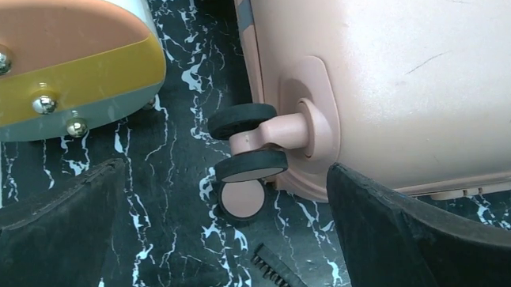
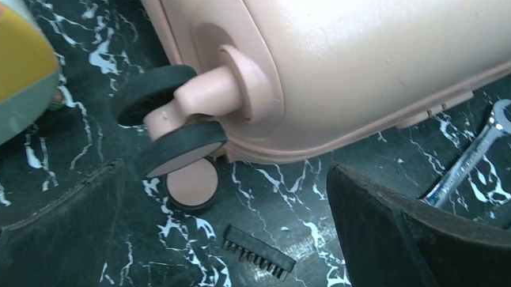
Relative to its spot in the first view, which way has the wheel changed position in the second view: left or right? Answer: left
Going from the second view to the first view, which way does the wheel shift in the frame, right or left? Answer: right
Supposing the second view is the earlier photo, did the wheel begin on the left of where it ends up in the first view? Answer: yes
